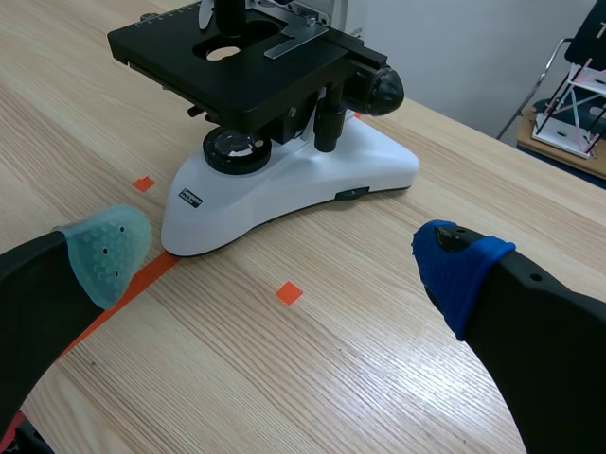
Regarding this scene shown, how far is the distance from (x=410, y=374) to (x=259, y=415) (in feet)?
0.435

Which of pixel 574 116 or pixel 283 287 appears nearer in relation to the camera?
pixel 283 287

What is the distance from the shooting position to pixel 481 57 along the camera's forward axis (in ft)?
4.298

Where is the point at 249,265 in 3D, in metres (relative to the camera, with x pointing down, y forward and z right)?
(0.040, 0.372, -0.060)

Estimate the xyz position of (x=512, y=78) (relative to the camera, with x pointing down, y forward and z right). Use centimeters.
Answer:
(-53.1, 132.1, 73.4)

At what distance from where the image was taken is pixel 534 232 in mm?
441

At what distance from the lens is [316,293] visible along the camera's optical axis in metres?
0.361

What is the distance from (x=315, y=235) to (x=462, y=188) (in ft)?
0.691

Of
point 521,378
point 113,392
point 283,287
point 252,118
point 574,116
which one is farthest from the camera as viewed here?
point 574,116

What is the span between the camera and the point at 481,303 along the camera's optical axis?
0.304 ft

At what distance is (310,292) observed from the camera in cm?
36.1

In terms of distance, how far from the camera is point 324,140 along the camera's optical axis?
352 millimetres

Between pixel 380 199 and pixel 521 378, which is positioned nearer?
pixel 521 378

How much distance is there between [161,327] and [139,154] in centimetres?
23.3

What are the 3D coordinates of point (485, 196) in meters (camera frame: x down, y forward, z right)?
(-0.037, 0.469, 0.224)

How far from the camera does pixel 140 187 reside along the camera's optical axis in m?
0.420

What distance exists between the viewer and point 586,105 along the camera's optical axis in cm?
103.7

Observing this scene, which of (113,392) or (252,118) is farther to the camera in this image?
(113,392)

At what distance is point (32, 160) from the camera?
16.92 inches

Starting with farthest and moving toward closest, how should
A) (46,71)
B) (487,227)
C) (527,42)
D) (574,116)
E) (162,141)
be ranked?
(527,42), (574,116), (46,71), (162,141), (487,227)

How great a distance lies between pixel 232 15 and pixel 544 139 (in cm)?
106.5

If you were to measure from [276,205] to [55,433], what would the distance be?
10.06 inches

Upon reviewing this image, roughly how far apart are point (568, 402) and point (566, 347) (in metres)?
0.010
